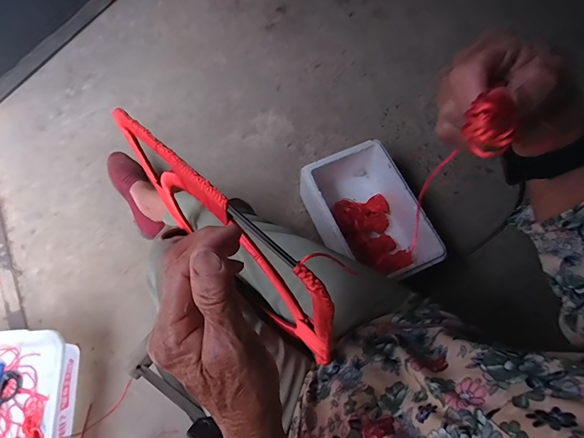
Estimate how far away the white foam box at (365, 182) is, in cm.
86.3
